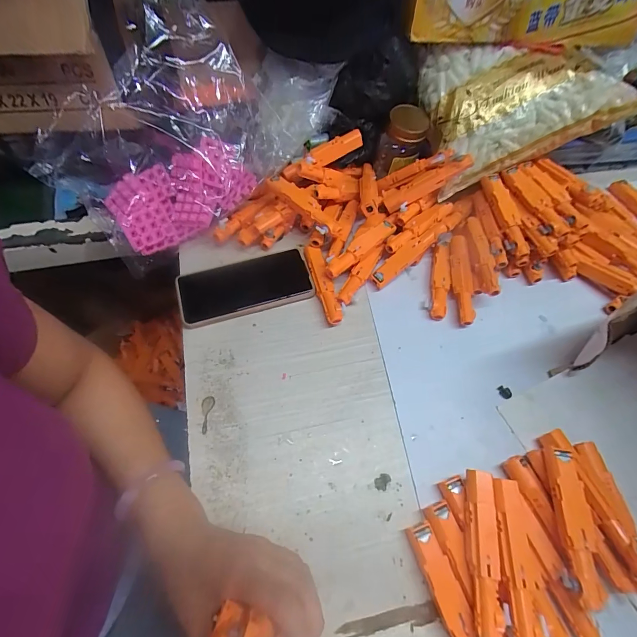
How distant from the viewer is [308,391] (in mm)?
383

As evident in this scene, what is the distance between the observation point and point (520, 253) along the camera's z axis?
430 millimetres

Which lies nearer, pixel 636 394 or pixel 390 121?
pixel 636 394

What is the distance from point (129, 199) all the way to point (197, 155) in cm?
10.7

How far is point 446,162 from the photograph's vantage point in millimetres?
449

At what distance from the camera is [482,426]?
372mm

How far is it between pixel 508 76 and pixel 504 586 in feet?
1.855

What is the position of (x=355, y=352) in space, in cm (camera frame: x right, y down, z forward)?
(4.4, 4.1, 40.7)

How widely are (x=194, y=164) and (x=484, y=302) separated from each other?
0.415m

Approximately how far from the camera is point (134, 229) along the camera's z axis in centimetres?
44.2

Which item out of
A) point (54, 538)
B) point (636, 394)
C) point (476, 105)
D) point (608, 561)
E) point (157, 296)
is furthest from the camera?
point (157, 296)

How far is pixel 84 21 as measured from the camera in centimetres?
33.0

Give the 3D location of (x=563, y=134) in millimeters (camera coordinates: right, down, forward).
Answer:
(324, -244, 449)

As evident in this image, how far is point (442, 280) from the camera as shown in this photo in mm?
438

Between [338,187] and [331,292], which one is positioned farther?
[338,187]

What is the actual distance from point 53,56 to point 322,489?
0.530m

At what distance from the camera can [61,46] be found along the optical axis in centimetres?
33.7

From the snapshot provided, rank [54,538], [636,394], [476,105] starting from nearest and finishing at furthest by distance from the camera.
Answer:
[54,538] < [636,394] < [476,105]

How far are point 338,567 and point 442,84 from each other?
0.590m

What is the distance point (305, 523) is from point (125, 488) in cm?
16.5

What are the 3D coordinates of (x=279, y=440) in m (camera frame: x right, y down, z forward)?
(-0.041, 0.128, 0.355)

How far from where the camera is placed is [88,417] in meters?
0.294

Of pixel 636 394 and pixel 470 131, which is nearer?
pixel 636 394
